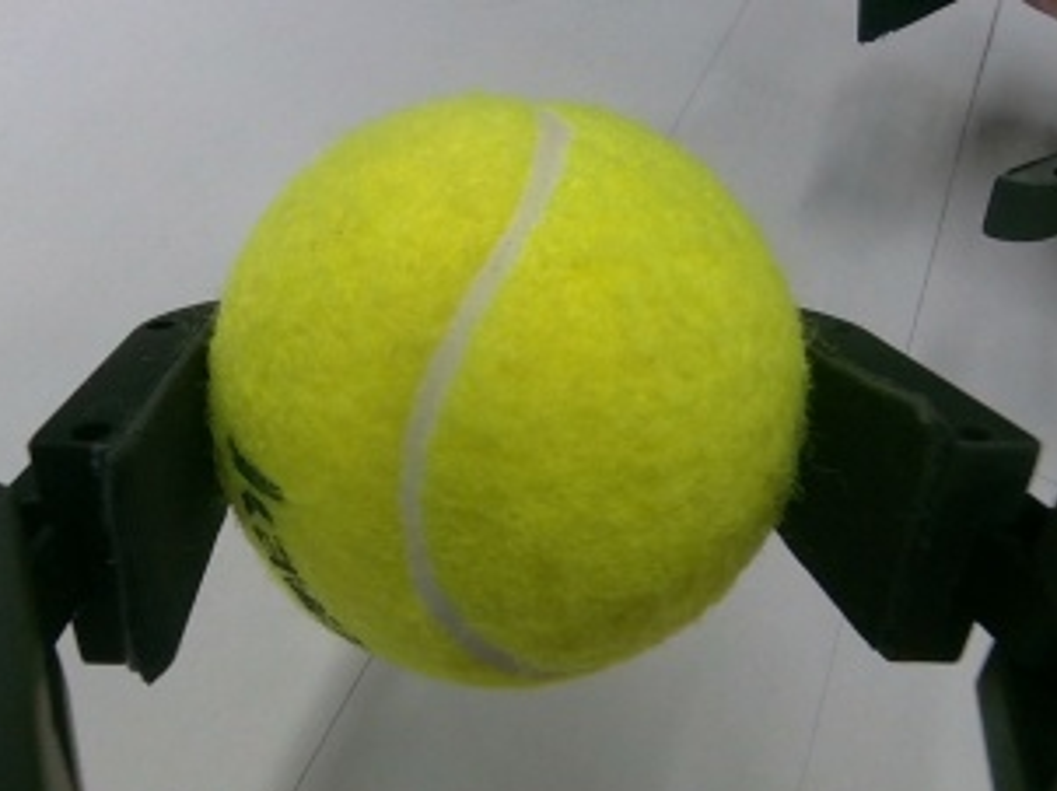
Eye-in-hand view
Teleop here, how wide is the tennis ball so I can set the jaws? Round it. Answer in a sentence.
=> The tennis ball is roughly 5 centimeters across.
